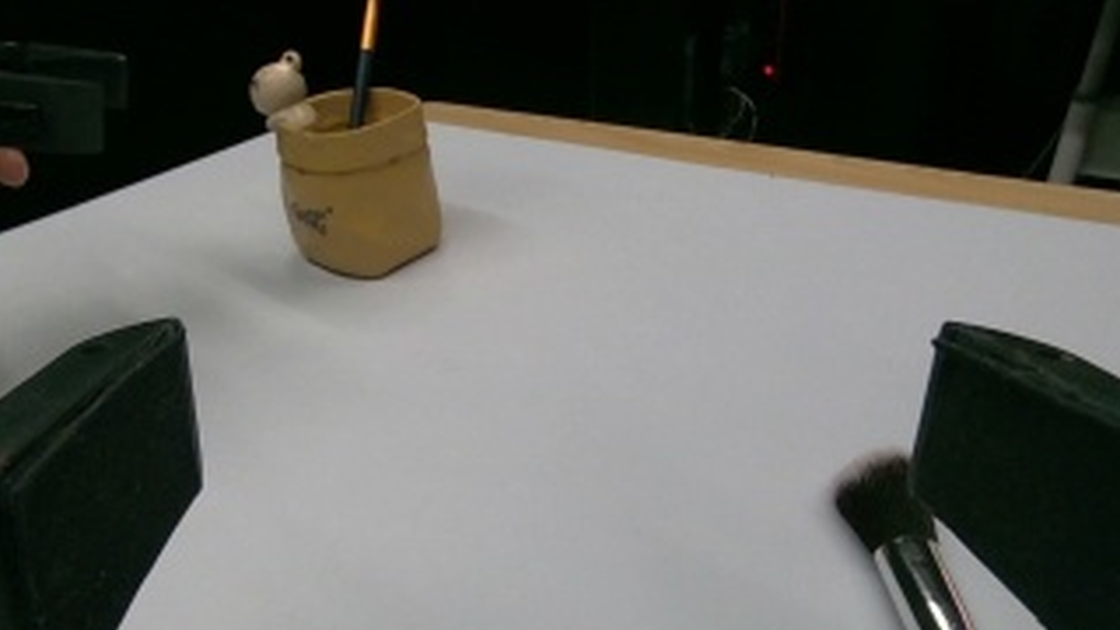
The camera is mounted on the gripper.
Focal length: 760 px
<question>the cup at (358, 197), width
A: 73 millimetres
B: 35 millimetres</question>
<answer>A</answer>
<question>Compare the depth of the silver ferrule at (915, 579) and the cup at (358, 197). Which is farther?
A: the cup
B: the silver ferrule</question>
<answer>A</answer>
<question>Estimate how far the makeup brush at (890, 519) lies from the silver ferrule at (915, 579) in the physical scene.
A: 78 millimetres
B: 37 millimetres
C: 18 millimetres</question>
<answer>C</answer>
